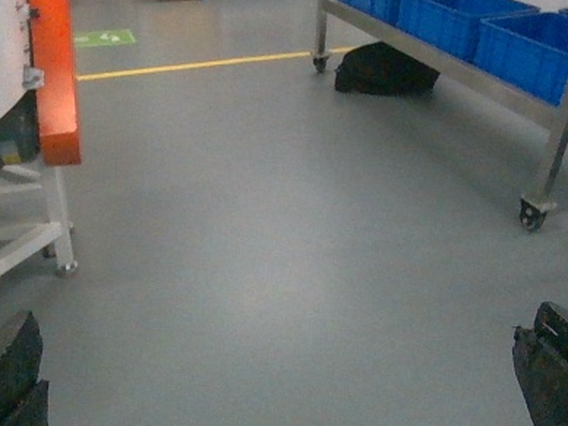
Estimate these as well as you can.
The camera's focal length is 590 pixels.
> does the spot at (x=24, y=145) sit closer to the lens than the spot at (x=549, y=148) does
a. No
b. Yes
b
> For this image, determine the depth of the spot at (x=60, y=12).
a. 190 cm
b. 76 cm
c. 48 cm
d. 120 cm
d
> What's the camera depth reading for the spot at (x=499, y=35)?
a. 191 cm
b. 122 cm
a
> Tell me how far it is between the spot at (x=24, y=145) and the spot at (x=40, y=34).
a. 24 cm
b. 50 cm
a
> What depth does the camera see the spot at (x=559, y=69) at?
a. 530 cm
b. 174 cm
c. 100 cm
d. 304 cm
b
> is the spot at (x=352, y=10) further away than 200 cm from cam
a. Yes
b. No
a
> the camera and the spot at (x=40, y=34) less than 91 cm apart?
a. No
b. Yes
a
